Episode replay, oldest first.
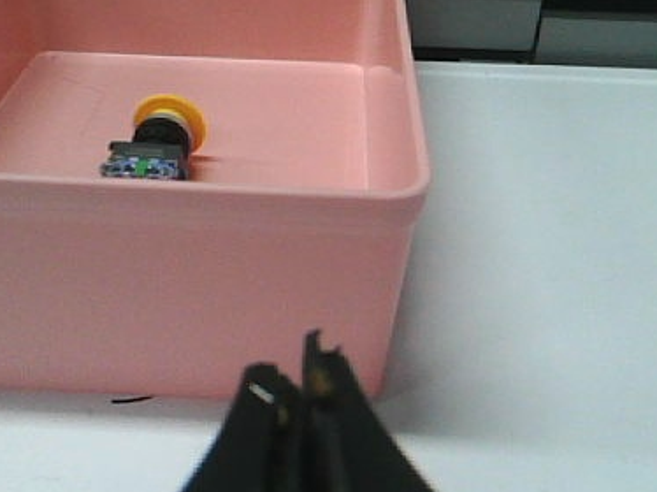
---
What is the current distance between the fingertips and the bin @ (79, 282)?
186 millimeters
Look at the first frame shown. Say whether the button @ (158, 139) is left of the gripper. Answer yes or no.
Yes
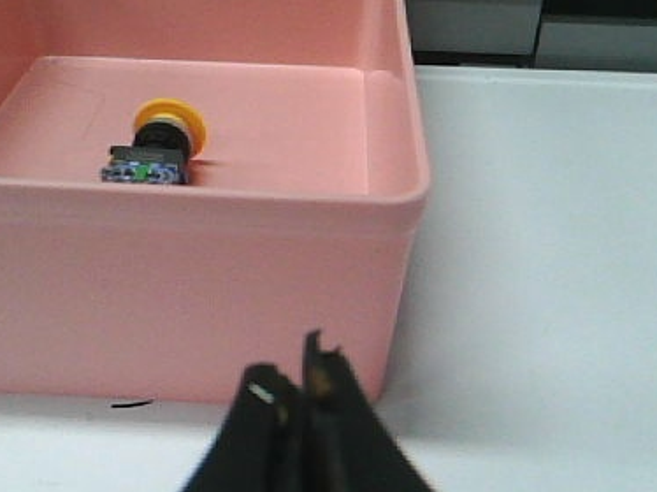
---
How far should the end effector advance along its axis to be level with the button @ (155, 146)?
309 millimeters
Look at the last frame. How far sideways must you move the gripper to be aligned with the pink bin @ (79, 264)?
Left: 70 millimeters
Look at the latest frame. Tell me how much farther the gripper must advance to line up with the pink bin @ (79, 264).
158 millimeters
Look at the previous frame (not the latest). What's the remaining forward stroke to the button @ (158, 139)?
310 millimeters
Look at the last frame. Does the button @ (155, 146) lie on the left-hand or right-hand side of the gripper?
Left
